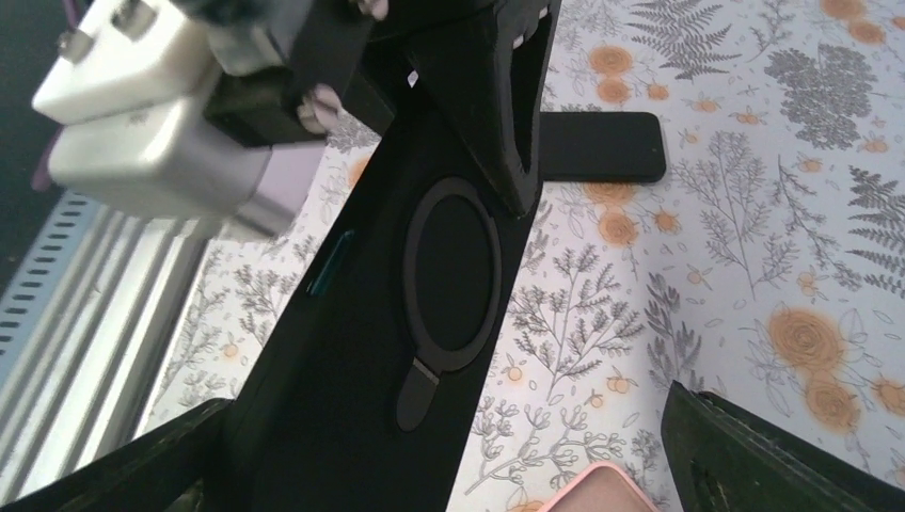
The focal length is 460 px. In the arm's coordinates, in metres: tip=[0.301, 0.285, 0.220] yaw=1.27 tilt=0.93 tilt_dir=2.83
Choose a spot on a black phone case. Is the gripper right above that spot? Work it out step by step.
Black phone case: at (350, 416)
Where the gripper would land: (464, 445)
Offset right in the image: about -0.024 m
Offset up in the image: about 0.002 m
Image right, in the arm's axes = (cos(yaw), sin(yaw)) = (cos(1.27), sin(1.27)) = (0.296, 0.955)
Image up, in the arm's axes = (-sin(yaw), cos(yaw)) = (-0.955, 0.296)
Move = offset right * image right + offset up * image up = -0.024 * (0.296, 0.955) + 0.002 * (-0.955, 0.296) = (-0.009, -0.022) m
Target = tip + move = (0.301, 0.285) + (-0.009, -0.022) = (0.292, 0.263) m
Distance to move = sqrt((-0.009)^2 + (-0.022)^2) = 0.024 m
Lined up (within 0.02 m)? 0.024 >= 0.02, so no
